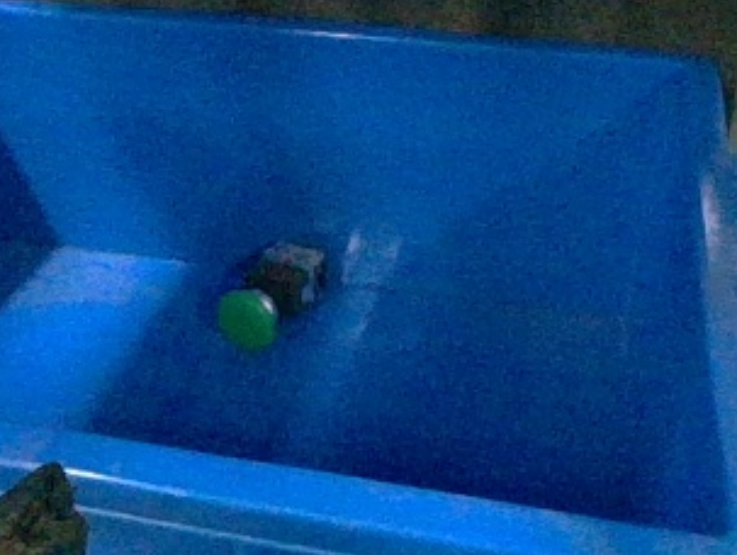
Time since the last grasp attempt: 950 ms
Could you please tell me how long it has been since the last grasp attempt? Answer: It has been 950 ms since the last grasp attempt.
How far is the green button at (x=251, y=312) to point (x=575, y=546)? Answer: I'd say 33 cm.
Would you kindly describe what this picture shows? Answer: A grainy view into a blue plastic bin holding a small dark object with a round green cap, lying on the bottom.
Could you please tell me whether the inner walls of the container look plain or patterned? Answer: Plain, with no printed pattern
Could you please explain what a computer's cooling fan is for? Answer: A cooling fan moves air through the computer to carry heat away from its parts.
